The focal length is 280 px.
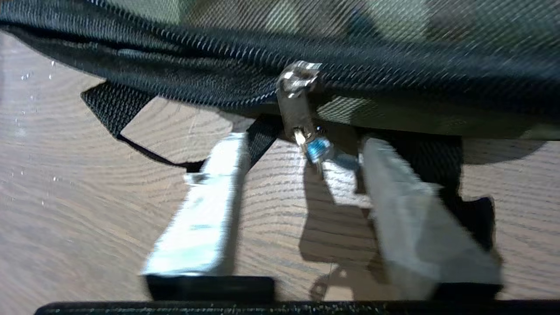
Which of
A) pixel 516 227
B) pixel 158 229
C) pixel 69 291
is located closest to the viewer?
pixel 516 227

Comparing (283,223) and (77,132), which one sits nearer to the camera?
(283,223)

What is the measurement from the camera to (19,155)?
334mm

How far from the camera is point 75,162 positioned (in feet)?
1.02

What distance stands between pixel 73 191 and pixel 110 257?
0.09 metres

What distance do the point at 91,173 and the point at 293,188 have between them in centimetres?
22.5

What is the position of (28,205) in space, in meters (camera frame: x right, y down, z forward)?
(-0.301, 0.055, 0.332)

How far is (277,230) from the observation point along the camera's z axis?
0.25 m

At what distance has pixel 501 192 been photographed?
202 millimetres

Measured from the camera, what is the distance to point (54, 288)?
0.32 metres

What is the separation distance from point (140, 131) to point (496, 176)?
31.4 cm

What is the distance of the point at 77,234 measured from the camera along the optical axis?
1.026 ft

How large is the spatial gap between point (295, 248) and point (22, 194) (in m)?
0.34

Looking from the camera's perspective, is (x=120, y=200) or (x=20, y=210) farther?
(x=20, y=210)

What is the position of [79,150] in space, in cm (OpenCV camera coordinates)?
(-22.2, -1.0, 30.8)

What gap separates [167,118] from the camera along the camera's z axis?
0.904 feet

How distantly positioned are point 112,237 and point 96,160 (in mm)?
84

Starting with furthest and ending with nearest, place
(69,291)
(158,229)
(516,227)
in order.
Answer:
(69,291)
(158,229)
(516,227)

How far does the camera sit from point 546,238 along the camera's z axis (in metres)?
0.20

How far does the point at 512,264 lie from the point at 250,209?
0.21 metres

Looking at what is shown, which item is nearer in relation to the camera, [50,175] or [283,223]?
[283,223]

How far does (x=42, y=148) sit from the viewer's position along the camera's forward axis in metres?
0.32

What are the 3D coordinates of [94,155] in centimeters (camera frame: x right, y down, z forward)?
(-20.1, -0.4, 30.3)
